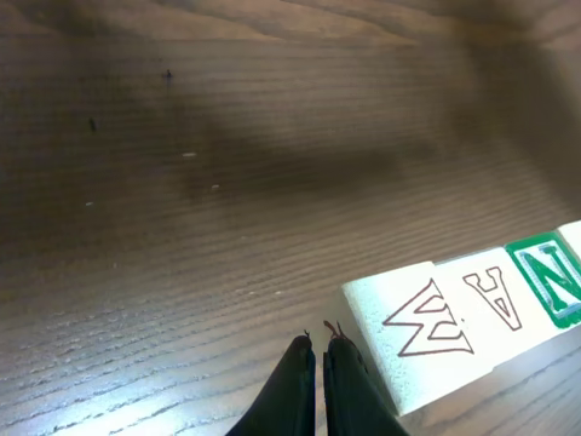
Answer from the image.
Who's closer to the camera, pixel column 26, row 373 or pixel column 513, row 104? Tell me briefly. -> Pixel column 26, row 373 is in front.
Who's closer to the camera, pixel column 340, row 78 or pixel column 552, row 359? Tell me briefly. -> Pixel column 340, row 78 is in front.
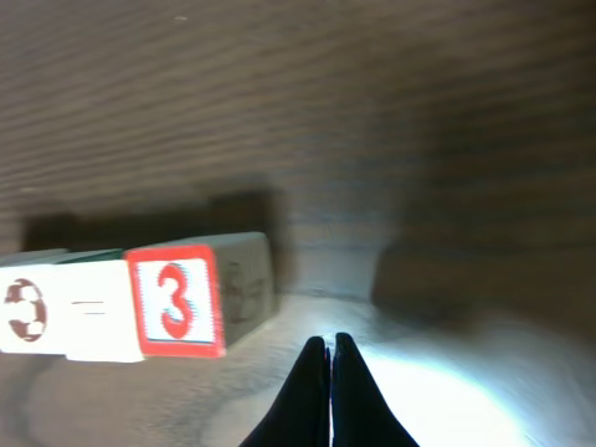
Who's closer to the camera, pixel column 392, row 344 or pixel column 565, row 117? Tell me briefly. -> Pixel column 565, row 117 is in front.
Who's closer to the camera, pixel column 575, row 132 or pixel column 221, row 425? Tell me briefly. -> Pixel column 575, row 132 is in front.
